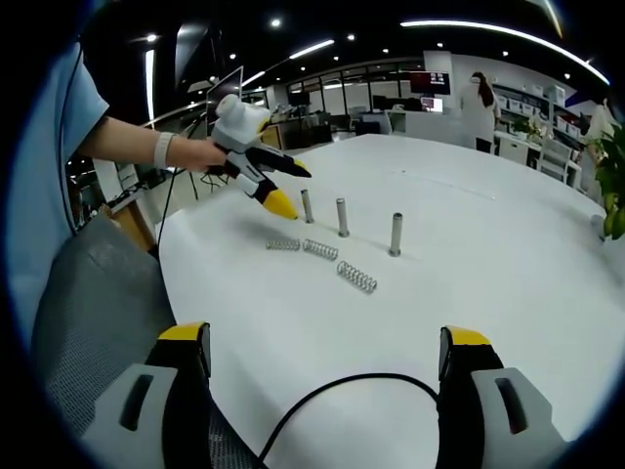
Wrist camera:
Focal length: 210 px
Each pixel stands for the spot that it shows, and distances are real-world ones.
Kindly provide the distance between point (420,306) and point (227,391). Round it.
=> approximately 21 centimeters
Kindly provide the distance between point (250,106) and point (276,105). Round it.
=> approximately 620 centimeters
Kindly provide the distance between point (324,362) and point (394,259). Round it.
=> approximately 15 centimeters
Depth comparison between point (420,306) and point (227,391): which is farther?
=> point (420,306)
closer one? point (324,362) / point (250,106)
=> point (324,362)
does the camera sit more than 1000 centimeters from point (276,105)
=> no
